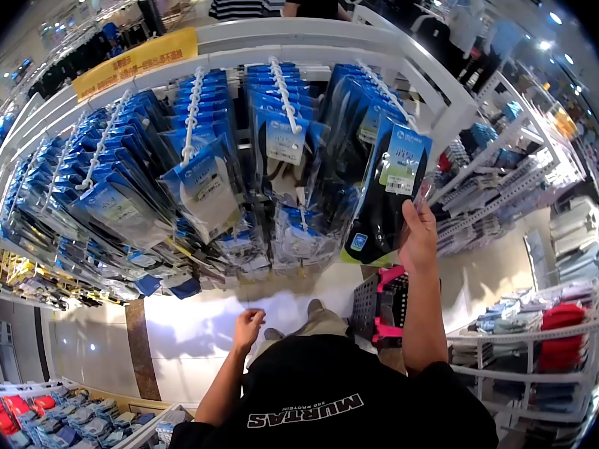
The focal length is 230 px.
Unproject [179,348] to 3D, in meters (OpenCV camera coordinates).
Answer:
(-0.883, 0.895, 1.336)

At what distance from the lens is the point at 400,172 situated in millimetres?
297

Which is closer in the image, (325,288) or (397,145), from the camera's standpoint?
(397,145)

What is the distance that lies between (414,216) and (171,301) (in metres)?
1.71

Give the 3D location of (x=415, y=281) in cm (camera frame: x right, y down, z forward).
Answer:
(19.5, 9.3, 34.0)

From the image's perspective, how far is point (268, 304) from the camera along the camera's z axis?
60.88 inches

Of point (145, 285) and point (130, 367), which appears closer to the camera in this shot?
point (145, 285)

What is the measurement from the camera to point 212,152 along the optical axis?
270 mm

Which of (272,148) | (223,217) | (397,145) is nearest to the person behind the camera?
(397,145)

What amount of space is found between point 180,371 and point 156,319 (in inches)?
17.97

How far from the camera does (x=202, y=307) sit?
1.48 m

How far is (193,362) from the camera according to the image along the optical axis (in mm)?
1301

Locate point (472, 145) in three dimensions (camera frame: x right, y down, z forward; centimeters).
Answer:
(100.1, -47.6, 99.4)

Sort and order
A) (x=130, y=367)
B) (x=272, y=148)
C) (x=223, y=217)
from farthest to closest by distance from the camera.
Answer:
(x=130, y=367), (x=223, y=217), (x=272, y=148)

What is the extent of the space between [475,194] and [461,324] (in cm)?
141.6

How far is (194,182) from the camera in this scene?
0.29 m

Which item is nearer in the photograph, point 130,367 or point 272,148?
point 272,148

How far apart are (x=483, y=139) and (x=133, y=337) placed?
9.225ft

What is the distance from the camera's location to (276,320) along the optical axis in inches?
57.99

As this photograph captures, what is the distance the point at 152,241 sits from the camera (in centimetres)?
40.7

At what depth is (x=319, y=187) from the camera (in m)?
0.57

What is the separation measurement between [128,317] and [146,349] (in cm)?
32.5

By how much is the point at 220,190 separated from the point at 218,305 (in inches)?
53.24
